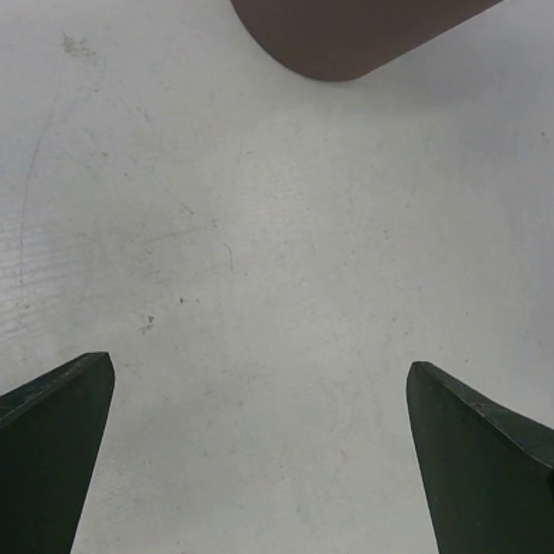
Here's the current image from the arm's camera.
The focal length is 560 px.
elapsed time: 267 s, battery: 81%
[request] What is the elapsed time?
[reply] 267 seconds
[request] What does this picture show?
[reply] A scuffed, pale grey surface seen from a gripper's camera, with two dark fingers at the bottom corners and part of a brown object at the top edge.
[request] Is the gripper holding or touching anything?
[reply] No, there is nothing between the gripper's fingers.
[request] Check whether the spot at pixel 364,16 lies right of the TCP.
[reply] Yes.
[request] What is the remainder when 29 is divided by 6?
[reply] The remainder is 5
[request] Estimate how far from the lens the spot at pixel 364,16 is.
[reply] Its depth is about 13.1 inches.
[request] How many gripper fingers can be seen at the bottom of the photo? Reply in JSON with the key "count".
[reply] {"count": 2}
